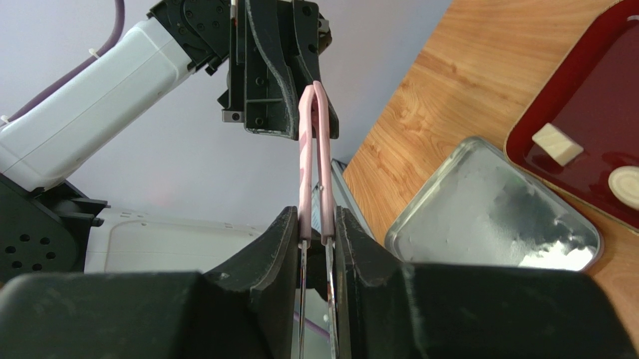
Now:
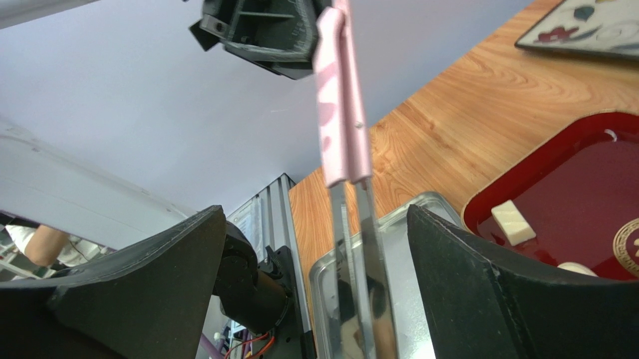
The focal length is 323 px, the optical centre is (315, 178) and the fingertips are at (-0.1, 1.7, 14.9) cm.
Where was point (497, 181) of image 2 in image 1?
[532, 106]
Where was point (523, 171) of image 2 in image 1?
[556, 87]
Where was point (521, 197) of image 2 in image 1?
[559, 116]
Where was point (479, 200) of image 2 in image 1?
[518, 131]
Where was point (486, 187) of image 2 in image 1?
[522, 115]
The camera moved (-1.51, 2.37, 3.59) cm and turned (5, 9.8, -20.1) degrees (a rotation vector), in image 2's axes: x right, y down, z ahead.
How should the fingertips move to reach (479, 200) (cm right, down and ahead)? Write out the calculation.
Same point in image 1: (518, 131)
Lens distortion: small
With the camera's turn undone = (518, 131) rotated by (-5, -9.8, 20.1) degrees = (447, 219)
Shift in x = 447 - 479 = -32 px
Pixels from centre = 447 - 315 = 132 px
Depth = (focal length * move right - pixels from centre * move ahead) / shift = (323 * (-1.51) - 132 * 3.59) / (-32) = (-487.73 - 473.88) / (-32) = -961.61 / (-32) = 30.1 cm
Right of the camera ~ 15.5 cm
Down from the camera ~ 2.1 cm
Offset = (right, down, depth) - fingertips = (15.5, 2.1, 30.1) - (-0.1, 1.7, 14.9) = (15.6, 0.4, 15.2) cm
Between the fingers? no
